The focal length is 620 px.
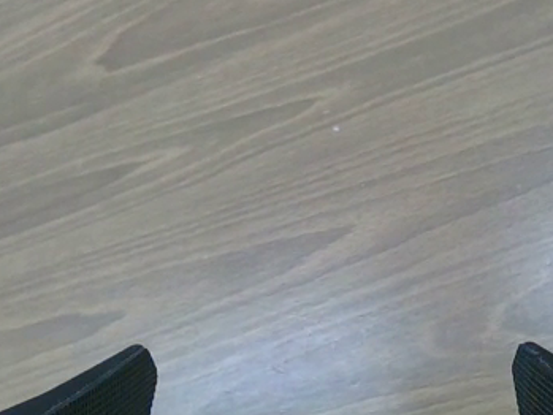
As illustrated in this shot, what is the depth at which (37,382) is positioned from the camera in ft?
1.17

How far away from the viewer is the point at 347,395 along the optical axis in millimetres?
292

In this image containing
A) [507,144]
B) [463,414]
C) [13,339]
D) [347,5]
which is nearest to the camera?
[463,414]

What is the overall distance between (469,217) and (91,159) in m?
0.22

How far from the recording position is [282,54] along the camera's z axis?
0.35 m

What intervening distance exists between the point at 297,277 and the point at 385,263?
4.6 cm

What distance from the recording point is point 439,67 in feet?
1.03

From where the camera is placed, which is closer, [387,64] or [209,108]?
[387,64]

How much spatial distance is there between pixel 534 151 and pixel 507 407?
12.1 centimetres

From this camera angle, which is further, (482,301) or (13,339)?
(13,339)

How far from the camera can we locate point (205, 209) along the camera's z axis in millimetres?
344

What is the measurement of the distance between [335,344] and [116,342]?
0.405 ft

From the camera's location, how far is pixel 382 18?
333 millimetres

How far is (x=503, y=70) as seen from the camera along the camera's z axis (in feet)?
0.99

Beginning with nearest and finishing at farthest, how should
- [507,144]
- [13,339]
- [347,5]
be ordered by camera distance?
1. [507,144]
2. [347,5]
3. [13,339]

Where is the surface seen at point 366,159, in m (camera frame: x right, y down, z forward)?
(0.046, -0.024, 0.317)

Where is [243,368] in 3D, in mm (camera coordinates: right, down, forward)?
(-17, 82, 314)

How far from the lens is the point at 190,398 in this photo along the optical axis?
32.1 centimetres

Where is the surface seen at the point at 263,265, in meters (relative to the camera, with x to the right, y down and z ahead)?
(-0.006, 0.030, 0.324)

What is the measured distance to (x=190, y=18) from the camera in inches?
14.85

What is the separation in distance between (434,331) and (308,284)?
0.07m

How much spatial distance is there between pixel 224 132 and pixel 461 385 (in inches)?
7.22
